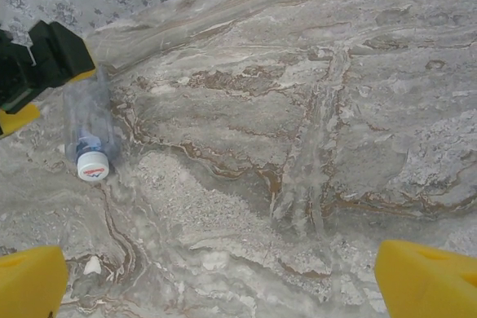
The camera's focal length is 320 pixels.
Operator: how far forward must the claw go to be level with the white cap
Robot: 22.1 centimetres
Operator: How distant is the bottle from the gripper fingertips?
Robot: 34.8 centimetres
Operator: left or right of the gripper, the white cap?
Robot: left
